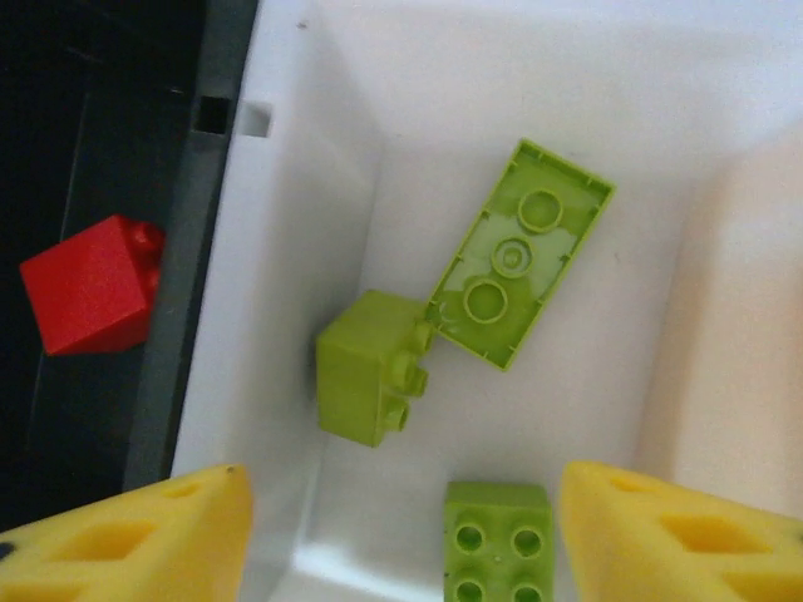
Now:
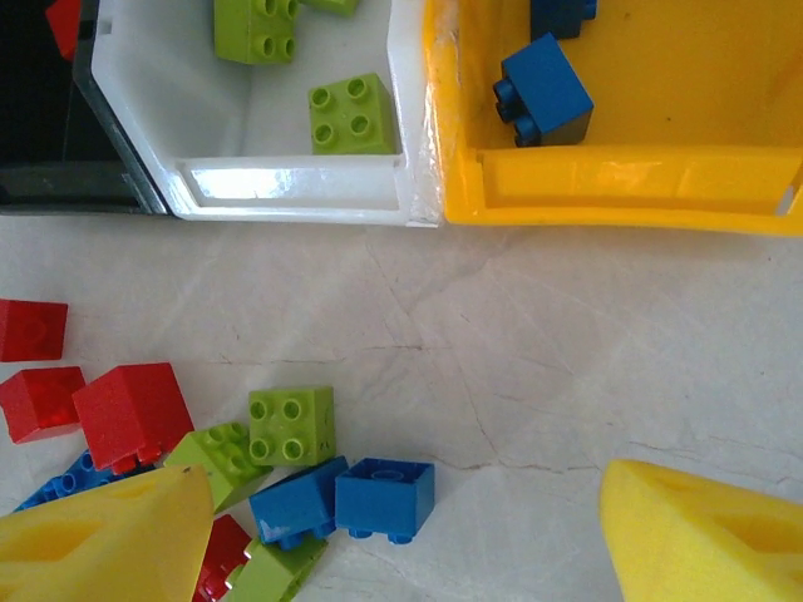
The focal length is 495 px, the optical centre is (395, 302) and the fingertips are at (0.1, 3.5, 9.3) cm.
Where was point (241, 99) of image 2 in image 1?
[318, 452]
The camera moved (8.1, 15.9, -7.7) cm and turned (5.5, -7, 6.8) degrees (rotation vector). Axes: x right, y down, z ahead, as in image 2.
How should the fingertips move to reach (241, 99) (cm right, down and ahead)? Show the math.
In image 1: (318, 452)
Lens distortion: small
With the camera's turn undone = (318, 452) rotated by (-5.5, 7, -6.8) degrees = (399, 509)
Parallax in y = 509 - 99 = 410 px
Pixels from centre = 509 - 302 = 207 px
Depth = (focal length * move down - pixels from centre * move ahead) / parallax = (495 * 15.9 - 207 * (-7.7)) / 410 = (7870.5 - (-1593.9)) / 410 = 9464.4 / 410 = 23.1 cm
Right of the camera: about -7.3 cm
Down from the camera: about -9.6 cm
From the fingertips = (right, down, depth) - fingertips = (-7.3, -9.6, 23.1) - (0.1, 3.5, 9.3) = (-7.4, -13.1, 13.8) cm
Between the fingers? no
